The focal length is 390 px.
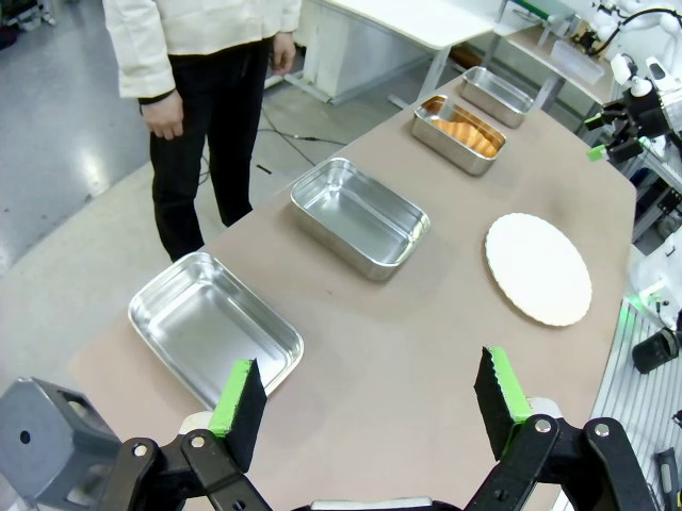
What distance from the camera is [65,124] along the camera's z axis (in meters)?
1.78

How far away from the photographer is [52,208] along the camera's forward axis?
148.0cm

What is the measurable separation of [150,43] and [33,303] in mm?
1287

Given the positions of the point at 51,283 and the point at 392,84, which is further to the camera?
the point at 392,84

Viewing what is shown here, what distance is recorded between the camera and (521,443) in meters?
0.08

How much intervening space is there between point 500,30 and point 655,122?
116.2cm

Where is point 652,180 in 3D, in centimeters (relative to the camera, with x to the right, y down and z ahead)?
(179.3, -46.5, 167.3)

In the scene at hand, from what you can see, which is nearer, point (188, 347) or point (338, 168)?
point (188, 347)

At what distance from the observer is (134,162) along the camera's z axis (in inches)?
67.54

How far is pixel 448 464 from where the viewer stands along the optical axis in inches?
16.17

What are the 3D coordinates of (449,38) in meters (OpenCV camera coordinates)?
(0.362, -0.744, 1.112)

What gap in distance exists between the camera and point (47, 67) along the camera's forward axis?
6.733 feet

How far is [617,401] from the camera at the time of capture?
659mm

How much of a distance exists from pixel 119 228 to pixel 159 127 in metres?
1.03

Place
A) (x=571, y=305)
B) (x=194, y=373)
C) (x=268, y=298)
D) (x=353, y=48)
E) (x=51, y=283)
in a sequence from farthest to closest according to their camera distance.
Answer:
(x=353, y=48)
(x=51, y=283)
(x=571, y=305)
(x=268, y=298)
(x=194, y=373)

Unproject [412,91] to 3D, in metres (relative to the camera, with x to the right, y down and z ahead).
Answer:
(0.507, -1.198, 2.514)

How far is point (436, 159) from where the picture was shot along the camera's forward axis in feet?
2.33

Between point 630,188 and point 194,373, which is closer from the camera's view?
point 194,373

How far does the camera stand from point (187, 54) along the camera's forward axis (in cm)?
66.0

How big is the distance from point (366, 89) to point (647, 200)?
1909 millimetres

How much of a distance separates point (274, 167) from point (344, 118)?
1.984 ft

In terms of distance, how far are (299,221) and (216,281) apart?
14.6 centimetres

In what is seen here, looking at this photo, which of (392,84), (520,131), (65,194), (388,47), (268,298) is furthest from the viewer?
(392,84)
